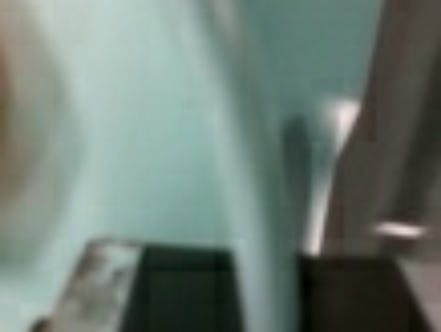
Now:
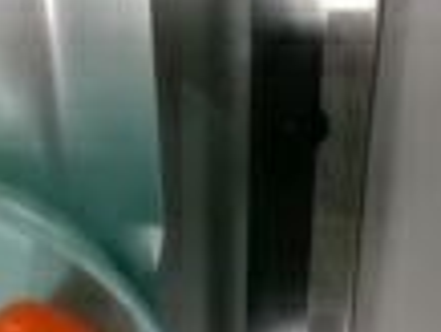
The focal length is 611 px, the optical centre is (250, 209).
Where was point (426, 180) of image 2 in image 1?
out of view
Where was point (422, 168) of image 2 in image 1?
out of view
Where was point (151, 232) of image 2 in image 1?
[339, 109]
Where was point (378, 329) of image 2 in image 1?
out of view
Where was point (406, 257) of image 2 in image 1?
out of view
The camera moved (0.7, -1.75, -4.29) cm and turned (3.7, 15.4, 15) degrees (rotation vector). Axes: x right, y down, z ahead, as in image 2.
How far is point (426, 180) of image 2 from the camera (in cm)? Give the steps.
In image 1: out of view, so can't triangulate
Depth ≈ 20.1 cm
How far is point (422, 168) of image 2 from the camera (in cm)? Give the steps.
In image 1: out of view, so can't triangulate
Depth ≈ 20.0 cm
